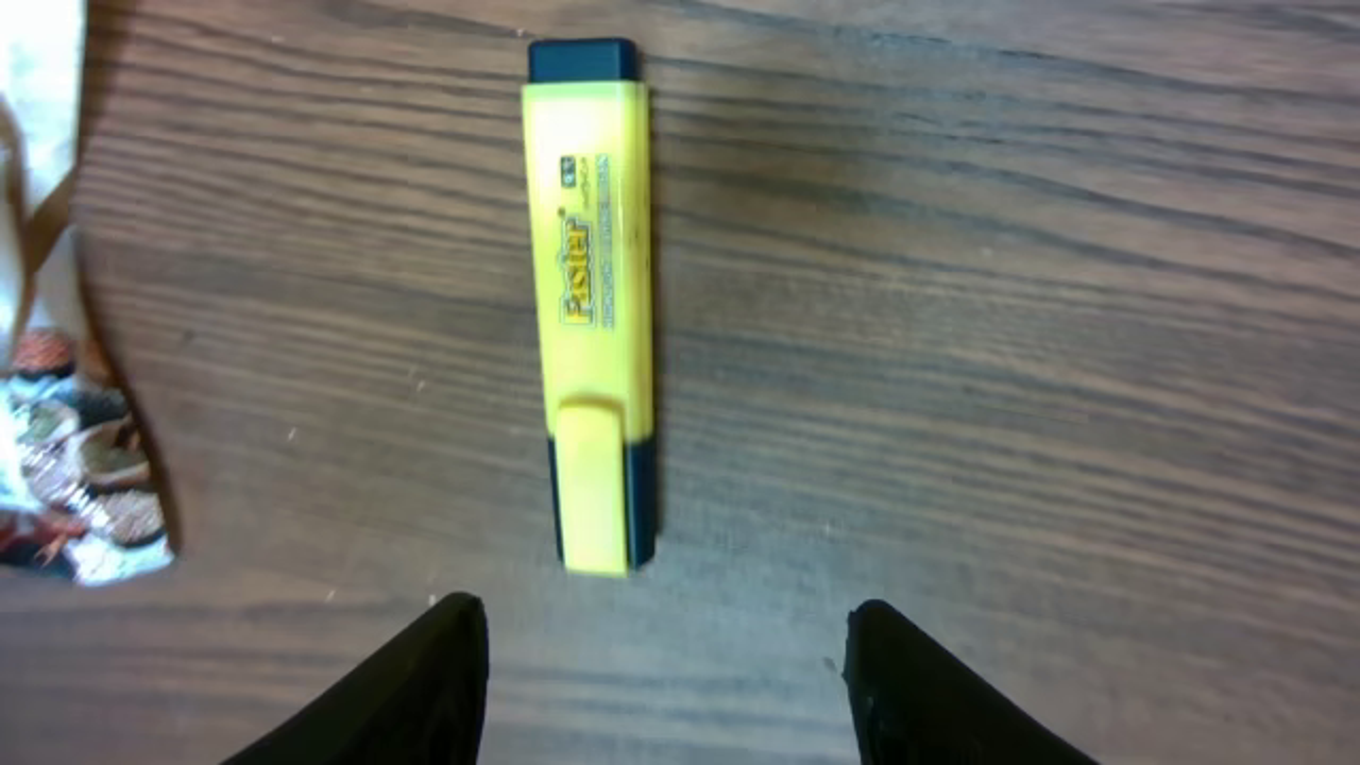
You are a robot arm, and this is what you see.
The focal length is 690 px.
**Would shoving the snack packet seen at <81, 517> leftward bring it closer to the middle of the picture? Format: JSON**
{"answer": "no"}

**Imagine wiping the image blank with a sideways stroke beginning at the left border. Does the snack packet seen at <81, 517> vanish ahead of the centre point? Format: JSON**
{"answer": "yes"}

